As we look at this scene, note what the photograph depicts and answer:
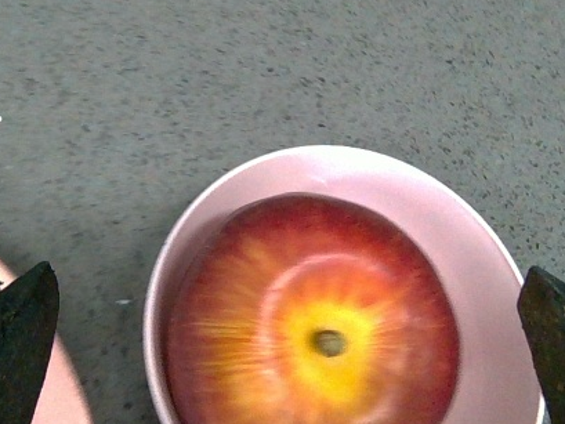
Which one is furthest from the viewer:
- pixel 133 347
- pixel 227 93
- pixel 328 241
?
pixel 227 93

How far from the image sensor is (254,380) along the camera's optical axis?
0.126 metres

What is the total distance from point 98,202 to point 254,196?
0.065 meters

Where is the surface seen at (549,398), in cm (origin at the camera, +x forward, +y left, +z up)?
(9.8, -4.5, -3.1)

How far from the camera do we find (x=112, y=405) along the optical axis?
0.174 meters

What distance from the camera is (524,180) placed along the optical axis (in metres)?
0.259

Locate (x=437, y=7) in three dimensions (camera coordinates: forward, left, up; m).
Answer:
(0.294, -0.082, 0.108)

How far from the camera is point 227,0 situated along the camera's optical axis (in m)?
0.263

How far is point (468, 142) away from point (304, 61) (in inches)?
3.32

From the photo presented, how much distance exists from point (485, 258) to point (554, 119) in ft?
0.430

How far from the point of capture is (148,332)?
140mm

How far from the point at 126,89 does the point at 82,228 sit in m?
0.067

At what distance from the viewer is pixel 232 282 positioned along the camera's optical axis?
0.132 m

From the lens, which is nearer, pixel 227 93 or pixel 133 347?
pixel 133 347

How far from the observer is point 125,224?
20.3cm

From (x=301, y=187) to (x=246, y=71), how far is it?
0.273 feet

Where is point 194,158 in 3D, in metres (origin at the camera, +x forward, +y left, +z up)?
(0.223, 0.036, 0.022)

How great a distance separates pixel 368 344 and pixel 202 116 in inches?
5.29

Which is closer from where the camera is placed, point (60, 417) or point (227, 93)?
point (60, 417)

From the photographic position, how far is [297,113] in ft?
0.801

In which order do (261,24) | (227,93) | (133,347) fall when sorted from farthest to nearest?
(261,24)
(227,93)
(133,347)

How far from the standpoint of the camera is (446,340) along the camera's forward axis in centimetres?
14.1

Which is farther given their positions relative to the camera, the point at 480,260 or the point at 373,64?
the point at 373,64
